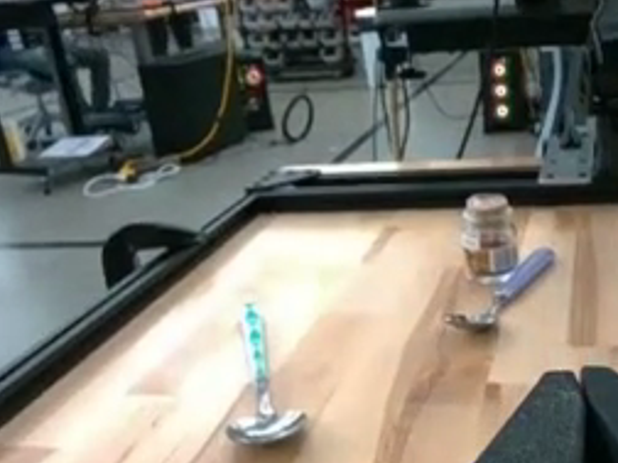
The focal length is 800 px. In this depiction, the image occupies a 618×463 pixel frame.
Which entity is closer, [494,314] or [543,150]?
[494,314]

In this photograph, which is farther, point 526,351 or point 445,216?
point 445,216

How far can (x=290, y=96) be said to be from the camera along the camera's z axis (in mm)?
5351

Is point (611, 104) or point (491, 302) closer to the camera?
point (491, 302)

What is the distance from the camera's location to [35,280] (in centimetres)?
332.6

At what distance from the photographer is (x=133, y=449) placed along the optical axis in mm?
451

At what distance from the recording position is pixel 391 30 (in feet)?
4.15

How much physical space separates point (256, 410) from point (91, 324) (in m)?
0.18

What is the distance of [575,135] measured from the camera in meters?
0.82

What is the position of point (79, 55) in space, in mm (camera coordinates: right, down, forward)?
(-1266, -1013, 5060)

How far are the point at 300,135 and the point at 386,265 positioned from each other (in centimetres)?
422.5

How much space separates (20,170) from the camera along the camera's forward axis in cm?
472.1

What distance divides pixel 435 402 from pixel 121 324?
0.874 feet

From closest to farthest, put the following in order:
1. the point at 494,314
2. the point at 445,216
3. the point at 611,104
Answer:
the point at 494,314, the point at 611,104, the point at 445,216

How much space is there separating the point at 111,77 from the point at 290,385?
5.19 meters

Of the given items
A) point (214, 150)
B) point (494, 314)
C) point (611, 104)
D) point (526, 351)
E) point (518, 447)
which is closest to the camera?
point (518, 447)

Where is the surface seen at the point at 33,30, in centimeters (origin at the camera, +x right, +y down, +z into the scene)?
(-139.7, -105.4, 468.1)

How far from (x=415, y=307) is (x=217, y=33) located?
16.358ft

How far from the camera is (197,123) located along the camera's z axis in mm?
4844

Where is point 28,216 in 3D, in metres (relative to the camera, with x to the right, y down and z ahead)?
(-1.279, -0.063, 4.179)

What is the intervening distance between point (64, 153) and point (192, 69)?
0.82 metres

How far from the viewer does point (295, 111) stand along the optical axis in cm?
526.7

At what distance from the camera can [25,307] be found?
3093 millimetres
